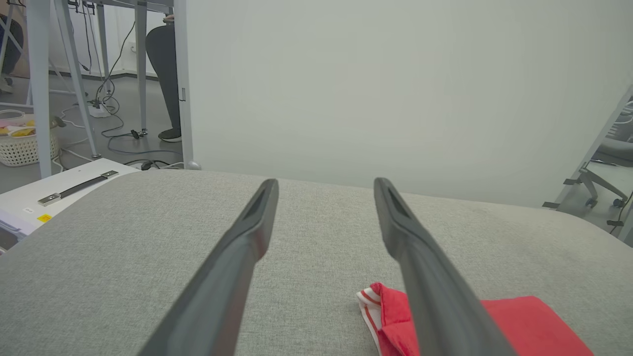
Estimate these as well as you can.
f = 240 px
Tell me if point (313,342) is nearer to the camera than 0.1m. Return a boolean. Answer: false
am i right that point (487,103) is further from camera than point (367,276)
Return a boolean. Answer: true
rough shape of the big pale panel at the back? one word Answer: rectangular
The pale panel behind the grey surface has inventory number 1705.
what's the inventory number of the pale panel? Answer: The pale panel's inventory number is 1705.
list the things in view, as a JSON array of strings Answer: ["gripper fingers", "red cloth", "grey surface", "pale panel", "basket", "cables", "table legs", "person's leg", "chair base"]
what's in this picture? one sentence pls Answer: A gripper's two grey fingers point out over a grey fabric-like surface with a red cloth on it, with a pale panel behind and a cluttered room visible at the sides.
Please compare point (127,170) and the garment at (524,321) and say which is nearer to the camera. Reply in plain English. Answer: It's the garment at (524,321).
